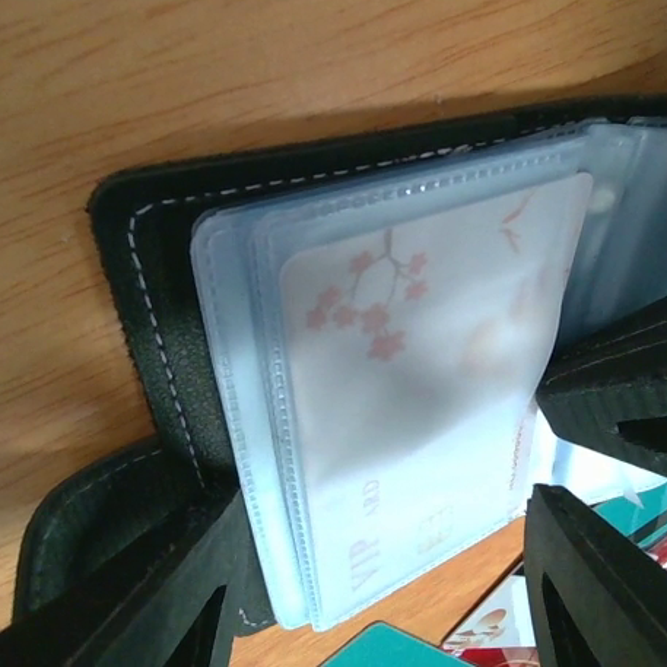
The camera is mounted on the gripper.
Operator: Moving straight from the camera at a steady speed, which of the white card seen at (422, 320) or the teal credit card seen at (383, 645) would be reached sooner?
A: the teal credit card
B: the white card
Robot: B
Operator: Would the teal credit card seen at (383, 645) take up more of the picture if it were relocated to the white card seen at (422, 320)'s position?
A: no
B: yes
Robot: B
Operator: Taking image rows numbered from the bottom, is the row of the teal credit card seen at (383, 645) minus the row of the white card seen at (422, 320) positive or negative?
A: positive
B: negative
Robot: B
